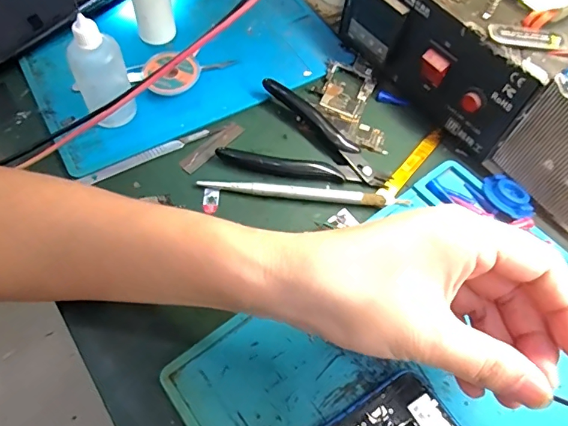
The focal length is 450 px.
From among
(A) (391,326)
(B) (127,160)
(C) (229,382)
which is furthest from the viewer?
(B) (127,160)

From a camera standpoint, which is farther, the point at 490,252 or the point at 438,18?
the point at 438,18

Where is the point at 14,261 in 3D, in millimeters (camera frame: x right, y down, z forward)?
(-133, 24, 215)

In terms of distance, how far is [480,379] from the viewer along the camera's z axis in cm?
19.6

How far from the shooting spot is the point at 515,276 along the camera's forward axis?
0.660ft

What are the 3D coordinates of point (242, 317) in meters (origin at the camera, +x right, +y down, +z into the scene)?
(-0.025, 0.062, 0.269)

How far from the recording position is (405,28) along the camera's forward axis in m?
0.322

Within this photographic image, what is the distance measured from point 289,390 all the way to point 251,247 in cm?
10.0

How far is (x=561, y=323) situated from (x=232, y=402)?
0.537 ft

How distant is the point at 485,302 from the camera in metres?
0.231

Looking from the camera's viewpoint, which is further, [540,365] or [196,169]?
[196,169]

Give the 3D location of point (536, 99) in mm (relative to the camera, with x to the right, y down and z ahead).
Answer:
(150, -68, 280)

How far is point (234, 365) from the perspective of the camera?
25.6 centimetres

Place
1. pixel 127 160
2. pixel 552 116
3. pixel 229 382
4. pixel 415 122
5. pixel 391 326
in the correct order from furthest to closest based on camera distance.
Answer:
pixel 415 122
pixel 127 160
pixel 552 116
pixel 229 382
pixel 391 326

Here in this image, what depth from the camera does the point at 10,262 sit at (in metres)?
0.215

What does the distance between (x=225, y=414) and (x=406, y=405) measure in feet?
0.317

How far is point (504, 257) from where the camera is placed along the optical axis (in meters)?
0.197

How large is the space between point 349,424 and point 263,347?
0.200 feet

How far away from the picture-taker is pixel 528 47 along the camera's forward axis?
27.4cm

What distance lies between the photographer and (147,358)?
0.258m

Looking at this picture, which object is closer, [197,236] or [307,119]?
[197,236]

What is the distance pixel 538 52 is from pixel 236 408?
0.874ft

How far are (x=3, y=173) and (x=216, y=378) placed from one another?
16.0cm
